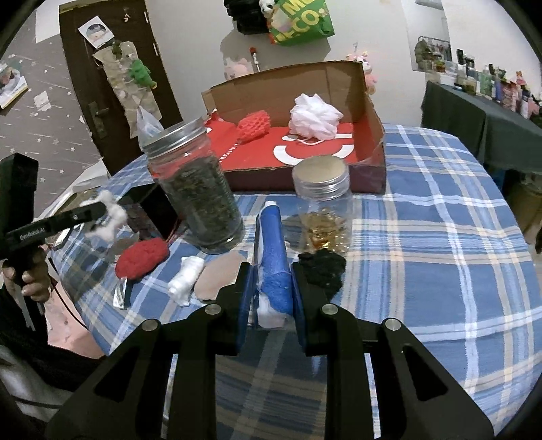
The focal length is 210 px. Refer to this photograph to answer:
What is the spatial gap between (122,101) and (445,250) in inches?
63.76

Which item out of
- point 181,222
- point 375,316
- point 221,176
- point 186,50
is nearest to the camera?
point 375,316

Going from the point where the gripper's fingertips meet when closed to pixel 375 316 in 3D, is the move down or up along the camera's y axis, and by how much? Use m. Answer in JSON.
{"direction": "down", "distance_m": 0.035}

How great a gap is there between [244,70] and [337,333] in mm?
1427

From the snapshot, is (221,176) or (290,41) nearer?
(221,176)

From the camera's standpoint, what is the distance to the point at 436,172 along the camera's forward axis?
216mm

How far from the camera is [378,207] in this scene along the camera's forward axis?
0.200 meters

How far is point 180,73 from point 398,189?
1.759m

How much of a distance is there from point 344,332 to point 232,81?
1.680 ft

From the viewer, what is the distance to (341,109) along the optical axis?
0.382m

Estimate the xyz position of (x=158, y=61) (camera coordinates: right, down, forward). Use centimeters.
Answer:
(-89.9, -125.5, 117.5)

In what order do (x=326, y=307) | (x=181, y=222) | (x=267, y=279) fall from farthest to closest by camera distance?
(x=181, y=222) > (x=267, y=279) > (x=326, y=307)

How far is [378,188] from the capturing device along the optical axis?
0.210m

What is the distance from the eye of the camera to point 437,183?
199 mm

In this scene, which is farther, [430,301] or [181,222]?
[181,222]

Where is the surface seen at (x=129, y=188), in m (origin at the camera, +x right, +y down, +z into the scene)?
(-0.349, -0.069, 0.435)

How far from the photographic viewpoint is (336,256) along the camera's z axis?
146mm

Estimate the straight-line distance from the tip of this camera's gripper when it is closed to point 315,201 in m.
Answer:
0.056

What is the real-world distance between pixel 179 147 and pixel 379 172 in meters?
0.188

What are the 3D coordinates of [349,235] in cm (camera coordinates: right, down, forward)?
(6.7, 1.6, 16.5)

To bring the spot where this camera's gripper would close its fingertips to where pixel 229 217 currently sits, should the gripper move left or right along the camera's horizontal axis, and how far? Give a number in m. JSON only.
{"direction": "left", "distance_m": 0.039}

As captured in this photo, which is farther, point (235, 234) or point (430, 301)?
point (235, 234)

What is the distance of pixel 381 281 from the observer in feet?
0.461

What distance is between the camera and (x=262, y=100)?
0.427 metres

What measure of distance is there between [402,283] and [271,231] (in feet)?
0.364

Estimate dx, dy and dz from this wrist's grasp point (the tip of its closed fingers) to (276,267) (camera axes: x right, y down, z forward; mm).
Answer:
(3, -10, -23)

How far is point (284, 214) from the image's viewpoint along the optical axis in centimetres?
22.8
